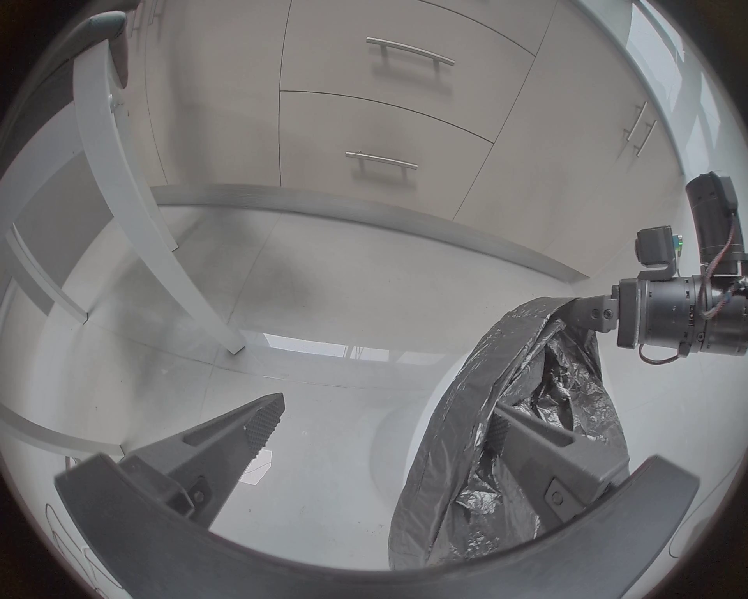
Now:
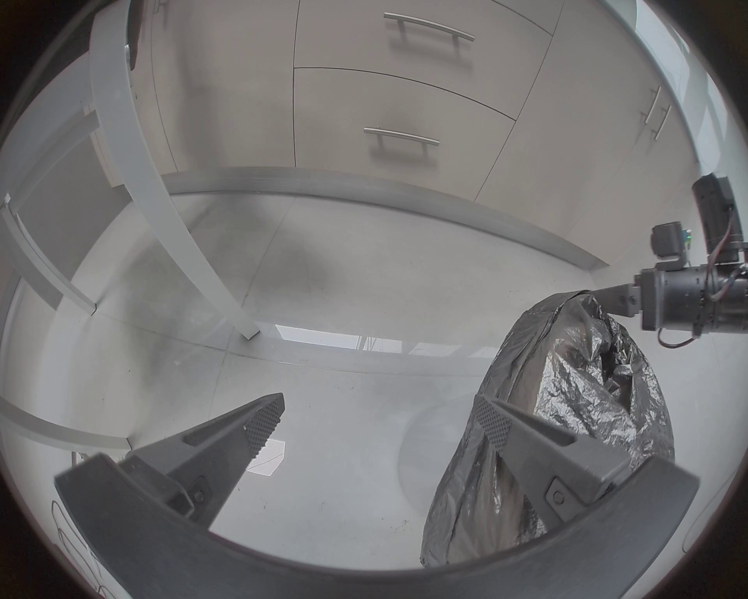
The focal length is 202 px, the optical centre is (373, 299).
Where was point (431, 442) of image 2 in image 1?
[406, 450]
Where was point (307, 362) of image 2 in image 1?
[290, 376]
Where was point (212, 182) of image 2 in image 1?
[202, 196]
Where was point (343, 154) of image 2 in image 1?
[327, 175]
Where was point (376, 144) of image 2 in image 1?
[358, 168]
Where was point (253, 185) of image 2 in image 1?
[240, 201]
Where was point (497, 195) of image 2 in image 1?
[475, 215]
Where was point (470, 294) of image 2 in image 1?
[447, 310]
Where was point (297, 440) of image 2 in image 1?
[280, 448]
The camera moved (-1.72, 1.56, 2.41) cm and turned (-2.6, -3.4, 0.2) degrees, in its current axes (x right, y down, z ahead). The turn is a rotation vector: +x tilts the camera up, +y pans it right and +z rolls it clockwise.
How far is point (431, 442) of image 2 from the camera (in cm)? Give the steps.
In image 1: (406, 450)
Lens distortion: too large to triangulate
Estimated depth ≈ 26.6 cm
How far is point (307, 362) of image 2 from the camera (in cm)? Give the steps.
In image 1: (290, 376)
Lens distortion: too large to triangulate
Estimated depth ≈ 30.3 cm
